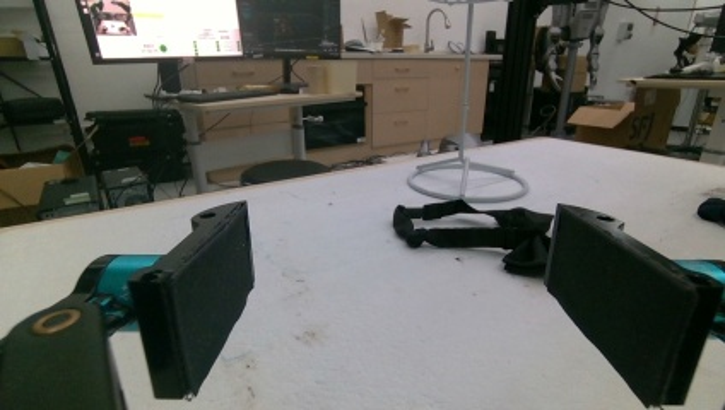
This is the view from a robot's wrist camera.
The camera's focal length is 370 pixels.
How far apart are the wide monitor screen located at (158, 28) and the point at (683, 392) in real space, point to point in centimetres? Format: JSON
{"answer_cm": 174.3}
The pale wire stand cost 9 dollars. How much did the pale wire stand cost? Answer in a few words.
9 dollars
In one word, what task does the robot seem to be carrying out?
Grasping
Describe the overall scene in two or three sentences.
Two dark gripper jaws with teal parts reach over a white tabletop, where a black strappy fabric item lies near the round base of a pale wire stand. Behind the table is a lab-like room with monitors on a desk, wooden cabinets with a sink tap, and cardboard boxes. Some robotic equipment is visible towards the right.
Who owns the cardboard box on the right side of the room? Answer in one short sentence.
The photo doesn't show who owns it, so I can't tell.
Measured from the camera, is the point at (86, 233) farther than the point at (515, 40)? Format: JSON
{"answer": false}
